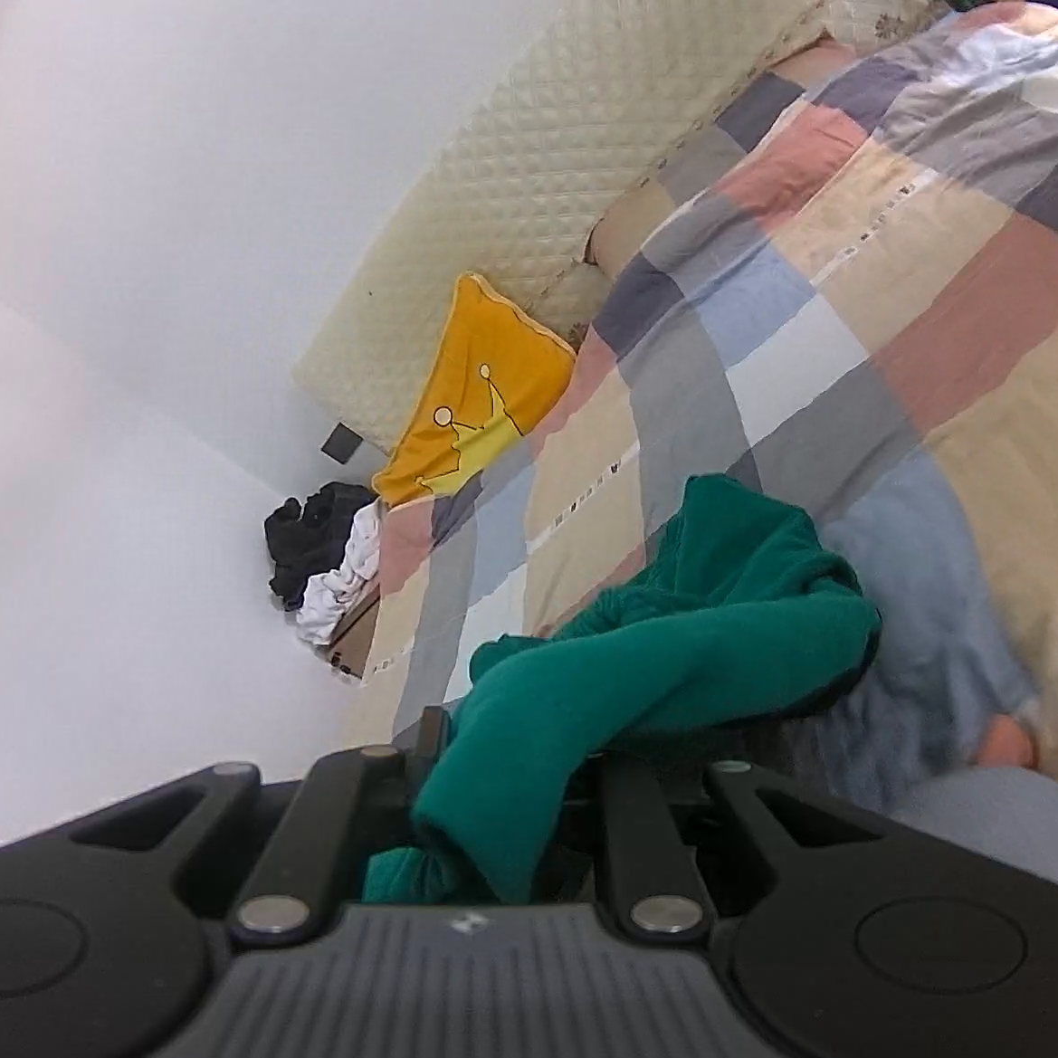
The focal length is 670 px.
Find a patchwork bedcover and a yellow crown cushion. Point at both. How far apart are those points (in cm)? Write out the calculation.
Patchwork bedcover: at (916, 320), depth ≈ 51.8 cm
Yellow crown cushion: at (504, 369), depth ≈ 136.9 cm
Difference in the image plane ≈ 40.5 cm
Depth difference = 136.9 − 51.8 = 85.1 cm
Total distance = √(difference in the image plane² + depth difference²) = √(40.5² + 85.1²) = 94.2 cm
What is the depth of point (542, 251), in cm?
133.1
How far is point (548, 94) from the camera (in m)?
1.112
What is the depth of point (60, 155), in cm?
133.5
